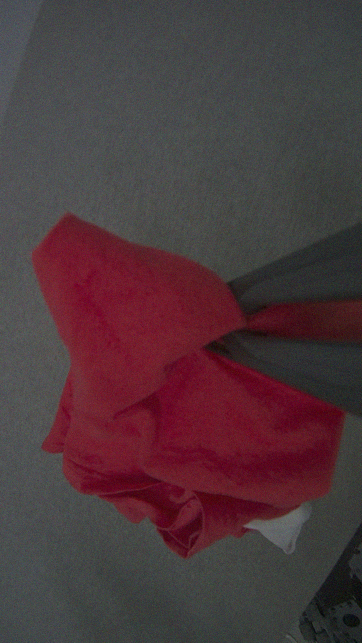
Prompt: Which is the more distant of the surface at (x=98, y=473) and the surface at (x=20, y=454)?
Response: The surface at (x=20, y=454)

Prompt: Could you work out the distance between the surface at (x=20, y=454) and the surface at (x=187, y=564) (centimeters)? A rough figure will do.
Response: 20 centimetres

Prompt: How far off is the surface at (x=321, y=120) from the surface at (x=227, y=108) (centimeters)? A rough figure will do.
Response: 7 centimetres

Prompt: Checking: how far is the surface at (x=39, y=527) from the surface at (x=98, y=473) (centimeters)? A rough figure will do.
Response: 15 centimetres

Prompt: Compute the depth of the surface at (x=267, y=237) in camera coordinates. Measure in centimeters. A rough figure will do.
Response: 18 centimetres

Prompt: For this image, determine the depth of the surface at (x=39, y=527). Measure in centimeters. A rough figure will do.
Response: 25 centimetres

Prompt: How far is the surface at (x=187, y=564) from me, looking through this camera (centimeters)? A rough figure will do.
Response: 21 centimetres

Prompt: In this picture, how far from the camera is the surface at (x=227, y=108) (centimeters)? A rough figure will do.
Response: 19 centimetres

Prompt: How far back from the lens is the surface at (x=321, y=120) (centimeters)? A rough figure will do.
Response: 17 centimetres

